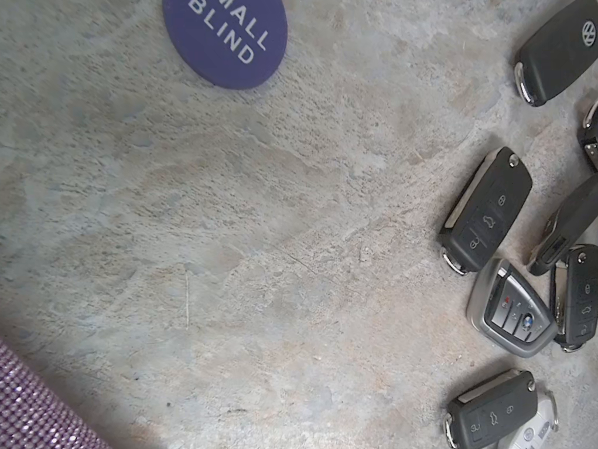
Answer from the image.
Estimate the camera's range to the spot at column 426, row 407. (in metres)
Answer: 0.211 metres
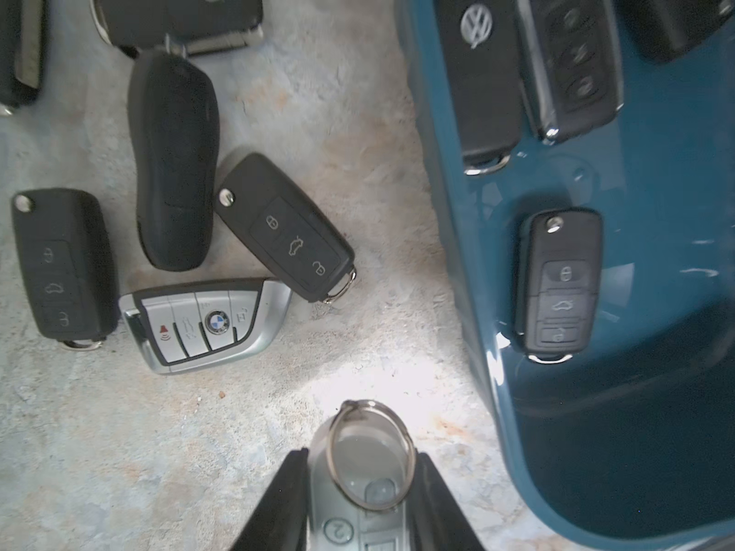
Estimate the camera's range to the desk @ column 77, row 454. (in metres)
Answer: 0.158 metres
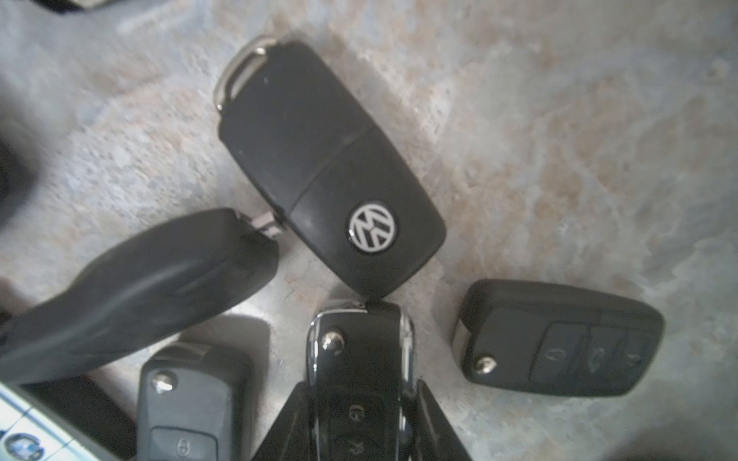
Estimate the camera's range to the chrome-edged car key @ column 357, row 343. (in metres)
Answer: 0.076 metres
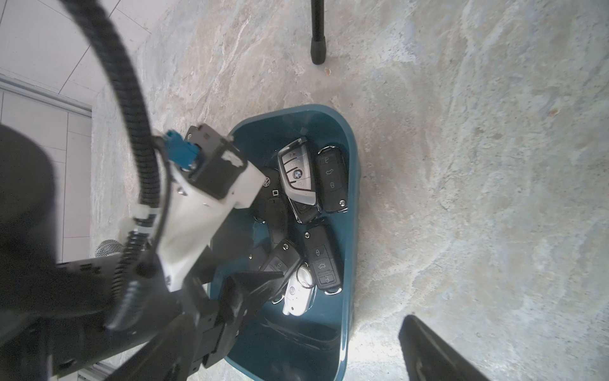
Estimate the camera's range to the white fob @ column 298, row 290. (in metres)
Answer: 0.249 metres
